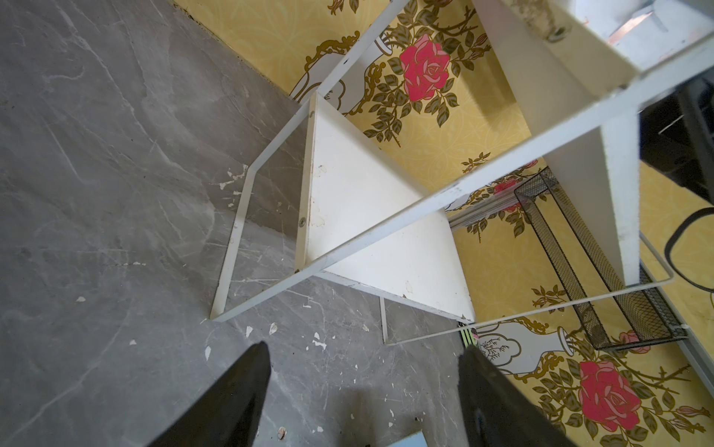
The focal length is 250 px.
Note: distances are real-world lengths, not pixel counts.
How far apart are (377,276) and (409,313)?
347mm

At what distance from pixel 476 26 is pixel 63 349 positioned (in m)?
0.69

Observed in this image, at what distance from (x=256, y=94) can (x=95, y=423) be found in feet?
1.45

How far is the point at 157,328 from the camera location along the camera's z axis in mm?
223

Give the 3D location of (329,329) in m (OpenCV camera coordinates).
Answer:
(-0.042, 0.152, 0.360)

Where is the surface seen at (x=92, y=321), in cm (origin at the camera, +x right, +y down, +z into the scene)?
(-21.1, 7.8, 19.7)

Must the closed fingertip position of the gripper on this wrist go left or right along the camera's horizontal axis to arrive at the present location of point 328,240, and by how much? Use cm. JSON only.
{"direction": "left", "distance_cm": 2.4}

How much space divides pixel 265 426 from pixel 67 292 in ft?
0.67

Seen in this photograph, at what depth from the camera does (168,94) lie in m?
0.33

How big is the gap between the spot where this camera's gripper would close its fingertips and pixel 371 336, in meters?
0.35

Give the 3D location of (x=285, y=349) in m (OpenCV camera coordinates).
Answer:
(-0.089, 0.150, 0.300)

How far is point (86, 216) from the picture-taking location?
8.63 inches

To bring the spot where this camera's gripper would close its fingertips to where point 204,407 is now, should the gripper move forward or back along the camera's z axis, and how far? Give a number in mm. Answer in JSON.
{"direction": "back", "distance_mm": 31}

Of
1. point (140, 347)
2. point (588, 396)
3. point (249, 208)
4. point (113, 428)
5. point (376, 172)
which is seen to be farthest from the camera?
point (588, 396)

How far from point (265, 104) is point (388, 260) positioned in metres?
0.38

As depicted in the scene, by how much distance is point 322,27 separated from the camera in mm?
466

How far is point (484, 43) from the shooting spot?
0.51 metres

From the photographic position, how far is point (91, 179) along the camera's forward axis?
23.2cm

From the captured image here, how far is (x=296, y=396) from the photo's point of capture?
28.6 cm

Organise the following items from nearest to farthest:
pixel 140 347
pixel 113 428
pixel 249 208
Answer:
1. pixel 113 428
2. pixel 140 347
3. pixel 249 208

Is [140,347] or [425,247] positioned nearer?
[140,347]

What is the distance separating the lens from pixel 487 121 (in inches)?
25.72

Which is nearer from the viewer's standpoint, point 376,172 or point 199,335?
point 199,335

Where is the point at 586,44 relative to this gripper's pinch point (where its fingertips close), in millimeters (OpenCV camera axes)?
(82, -109, -5)

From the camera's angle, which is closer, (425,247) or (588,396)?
(425,247)

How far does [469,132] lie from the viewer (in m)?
0.68

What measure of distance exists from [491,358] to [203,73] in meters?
0.95
